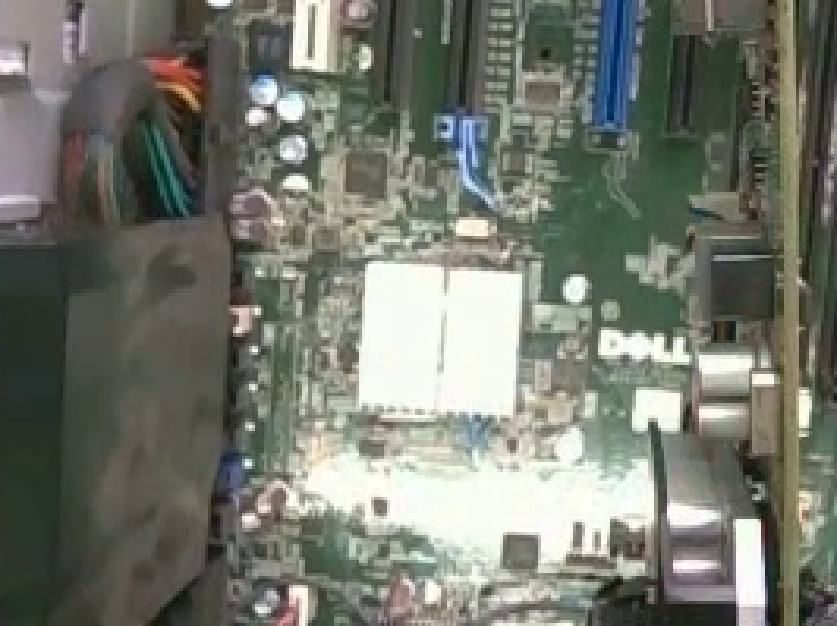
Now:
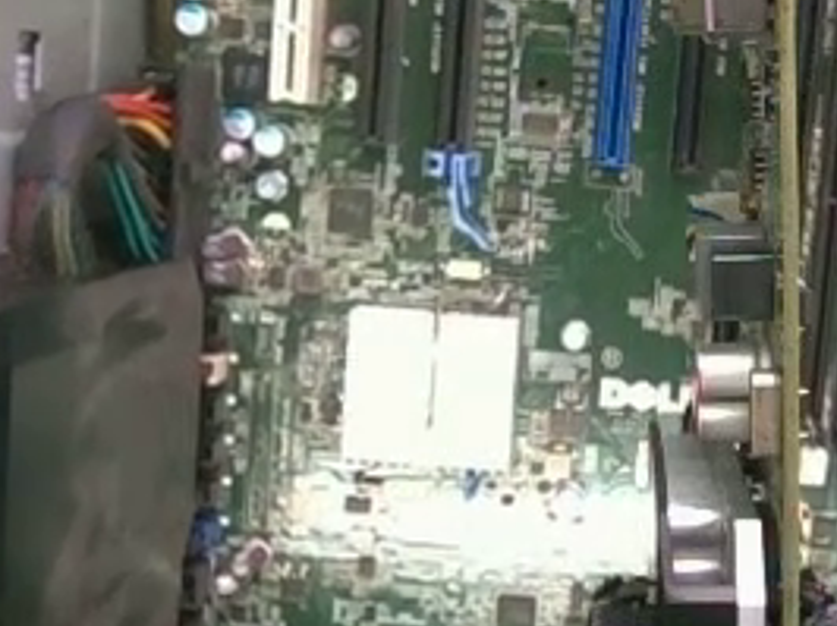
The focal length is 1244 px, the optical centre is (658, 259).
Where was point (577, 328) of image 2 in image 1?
[577, 282]
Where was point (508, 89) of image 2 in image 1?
[513, 59]
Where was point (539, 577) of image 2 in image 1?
[542, 517]
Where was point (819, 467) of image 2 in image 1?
[804, 411]
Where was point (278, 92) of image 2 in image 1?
[300, 61]
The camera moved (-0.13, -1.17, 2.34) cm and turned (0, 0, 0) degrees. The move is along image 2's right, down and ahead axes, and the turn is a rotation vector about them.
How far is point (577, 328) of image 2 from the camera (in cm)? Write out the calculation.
Match in image 1: (577, 282)
Lens distortion: small
Corrected for the turn = (577, 282) rotated by (0, 0, 0) degrees = (577, 282)
Shift in y = 282 - 328 = -46 px
Pixels from centre = 282 - 259 = 23 px
Depth = (focal length * move down - pixels from centre * move ahead) / shift = (1244 * (-1.17) - 23 * 2.34) / (-46) = (-1455.48 - 53.82) / (-46) = -1509.3 / (-46) = 32.8 cm
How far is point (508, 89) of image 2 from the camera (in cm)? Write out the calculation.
Match in image 1: (513, 59)
Lens distortion: small
Corrected for the turn = (513, 59) rotated by (0, 0, 0) degrees = (513, 59)
Shift in y = 59 - 89 = -30 px
Pixels from centre = 59 - 259 = -200 px
Depth = (focal length * move down - pixels from centre * move ahead) / shift = (1244 * (-1.17) - (-200) * 2.34) / (-30) = (-1455.48 - (-468)) / (-30) = -987.48 / (-30) = 32.9 cm
